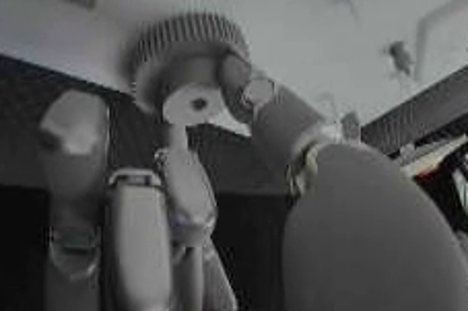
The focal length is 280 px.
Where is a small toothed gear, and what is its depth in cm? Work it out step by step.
Pixel: (174, 62)
Opposite edges: (137, 42), (214, 77)
Apparent span = √((214 - 137)² + (77 - 42)²) = 85 px
Real span ≈ 3.6 cm
Distance from the camera = focal length · real span / apparent span = 280 · 3.6 / 85 = 11.9 cm
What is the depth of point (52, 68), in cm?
11.1
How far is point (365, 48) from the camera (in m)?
0.179
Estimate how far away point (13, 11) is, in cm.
7.3
